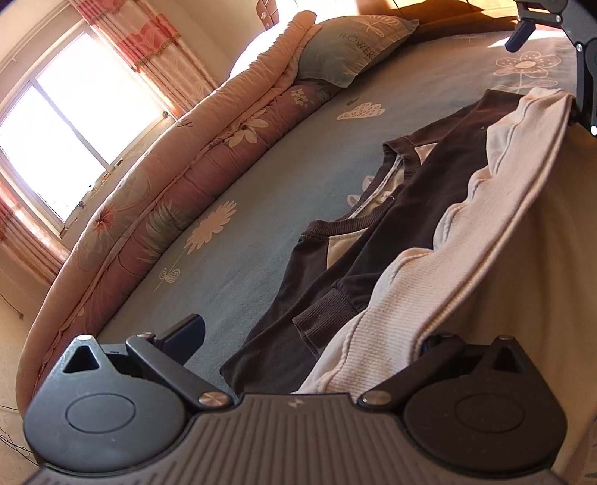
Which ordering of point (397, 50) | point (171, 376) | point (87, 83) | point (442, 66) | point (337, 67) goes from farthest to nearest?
point (87, 83), point (397, 50), point (337, 67), point (442, 66), point (171, 376)

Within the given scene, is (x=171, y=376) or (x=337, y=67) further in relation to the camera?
(x=337, y=67)

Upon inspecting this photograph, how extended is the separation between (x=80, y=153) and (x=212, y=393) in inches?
98.70

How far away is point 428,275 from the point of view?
11.2cm

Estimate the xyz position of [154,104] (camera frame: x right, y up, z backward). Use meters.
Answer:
(-1.137, 1.194, -1.807)

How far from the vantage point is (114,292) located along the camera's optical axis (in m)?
0.62

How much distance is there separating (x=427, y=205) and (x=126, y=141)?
235.4 cm

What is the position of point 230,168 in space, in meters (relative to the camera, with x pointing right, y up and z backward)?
(-0.166, 0.215, -0.677)

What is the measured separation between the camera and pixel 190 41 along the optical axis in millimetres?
1682

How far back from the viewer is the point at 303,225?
0.35 m

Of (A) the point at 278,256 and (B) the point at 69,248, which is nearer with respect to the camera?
(A) the point at 278,256

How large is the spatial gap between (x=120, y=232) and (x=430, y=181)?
2.276 ft

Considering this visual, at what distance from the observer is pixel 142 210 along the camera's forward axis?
0.63 metres

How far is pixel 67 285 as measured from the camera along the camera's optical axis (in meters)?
0.58

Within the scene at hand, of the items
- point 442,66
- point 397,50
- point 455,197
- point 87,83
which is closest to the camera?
point 455,197

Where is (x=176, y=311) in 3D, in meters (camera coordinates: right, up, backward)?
(-0.190, -0.095, -0.409)

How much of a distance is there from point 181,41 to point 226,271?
221.5 centimetres

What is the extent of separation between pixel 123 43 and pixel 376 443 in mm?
2493

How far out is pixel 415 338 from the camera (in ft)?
0.32

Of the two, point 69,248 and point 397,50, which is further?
point 69,248

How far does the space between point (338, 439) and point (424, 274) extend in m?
0.09

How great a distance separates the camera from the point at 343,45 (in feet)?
1.95

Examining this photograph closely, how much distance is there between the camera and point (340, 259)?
0.26m
